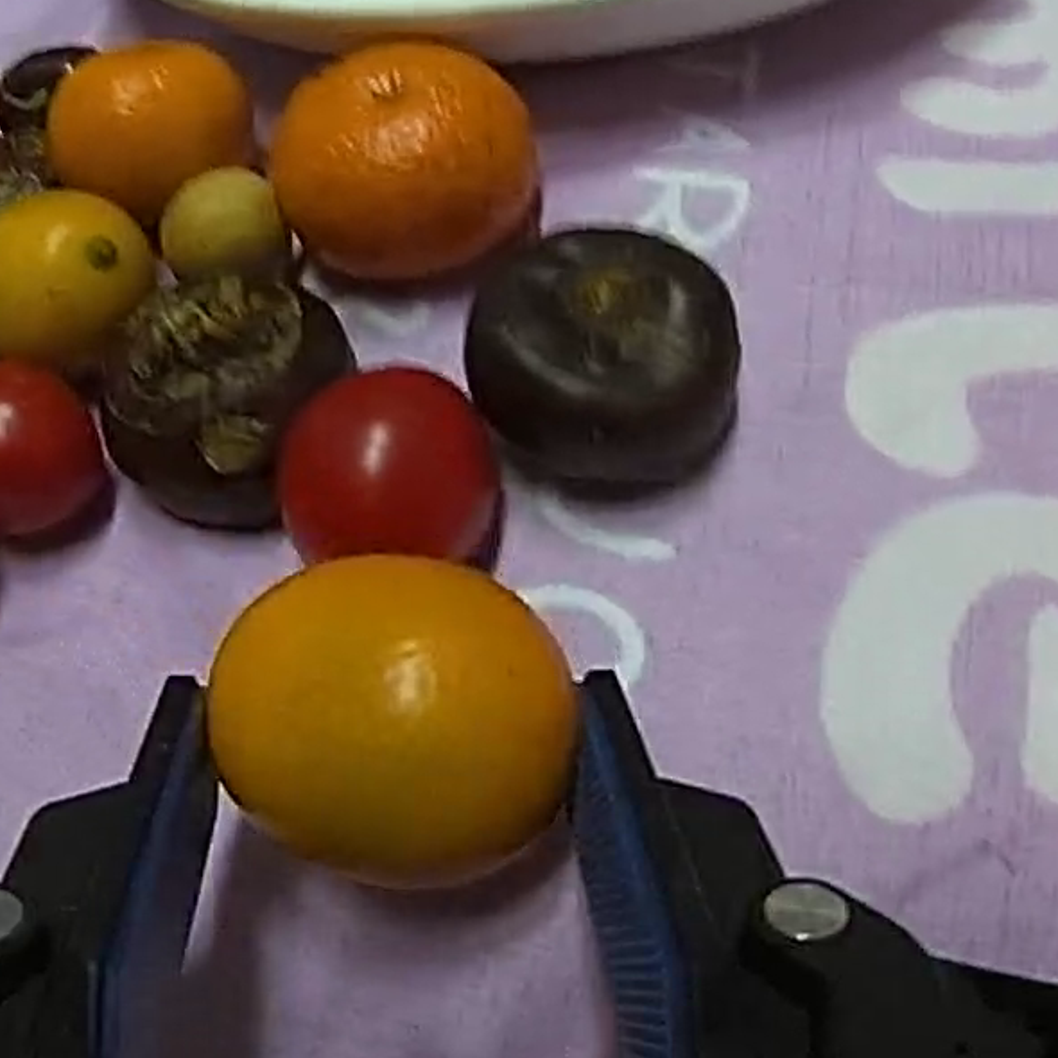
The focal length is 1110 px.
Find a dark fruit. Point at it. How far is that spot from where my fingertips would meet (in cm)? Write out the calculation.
Where the fingertips would meet: pixel (408, 730), depth ≈ 12.9 cm
Dark fruit: pixel (598, 336), depth ≈ 15.1 cm
Ahead = object depth − fingertip depth = 15.1 − 12.9 = 2.2 cm
Right of the fingertips ≈ 2.6 cm
Down from the fingertips ≈ -4.9 cm
Distance = √(ahead² + right² + down²) = √(2.2² + 2.6² + (-4.9)²) = 6.0 cm
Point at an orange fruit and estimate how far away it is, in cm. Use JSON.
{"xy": [390, 709], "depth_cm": 10.0}
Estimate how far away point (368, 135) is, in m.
0.176
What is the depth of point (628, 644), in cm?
14.5
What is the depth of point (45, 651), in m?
0.166
